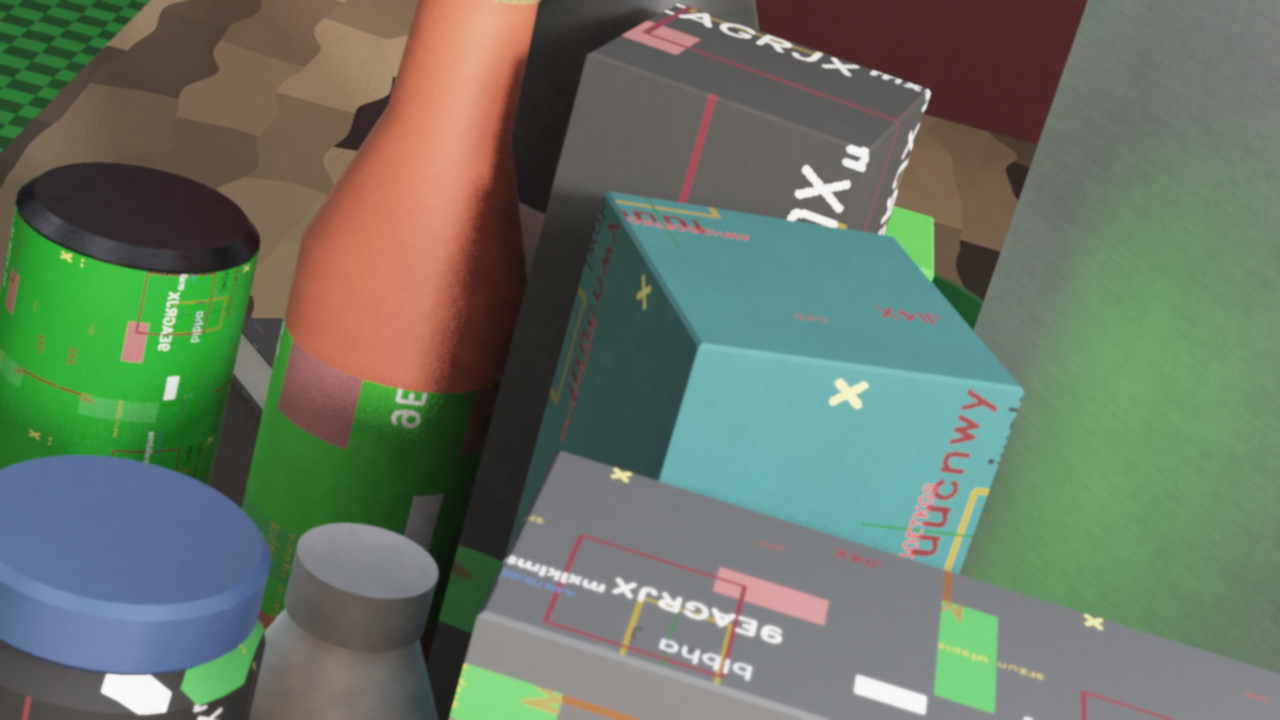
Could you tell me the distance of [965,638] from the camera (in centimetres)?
38.7

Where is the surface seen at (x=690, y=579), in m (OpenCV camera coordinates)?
(0.008, 0.035, 0.381)

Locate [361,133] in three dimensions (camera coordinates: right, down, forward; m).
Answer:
(-0.131, -0.106, 1.110)

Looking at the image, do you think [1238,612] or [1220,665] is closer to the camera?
[1220,665]

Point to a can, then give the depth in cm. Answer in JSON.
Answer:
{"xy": [121, 316], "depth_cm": 61.9}

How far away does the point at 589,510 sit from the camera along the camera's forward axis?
0.394 metres

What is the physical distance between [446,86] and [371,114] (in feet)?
1.860

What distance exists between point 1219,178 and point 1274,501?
8.4 centimetres

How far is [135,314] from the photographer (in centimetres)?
62.0

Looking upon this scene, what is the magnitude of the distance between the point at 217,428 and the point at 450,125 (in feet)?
0.432

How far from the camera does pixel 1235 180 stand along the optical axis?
0.593 meters

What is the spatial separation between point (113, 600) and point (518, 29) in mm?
213

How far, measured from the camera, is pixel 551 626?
356 mm

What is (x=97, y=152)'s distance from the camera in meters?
1.002

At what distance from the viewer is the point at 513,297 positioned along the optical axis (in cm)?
60.3

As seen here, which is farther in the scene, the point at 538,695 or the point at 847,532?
the point at 847,532

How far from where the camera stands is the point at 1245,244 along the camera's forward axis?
1.930 ft

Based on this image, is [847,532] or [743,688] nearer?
[743,688]
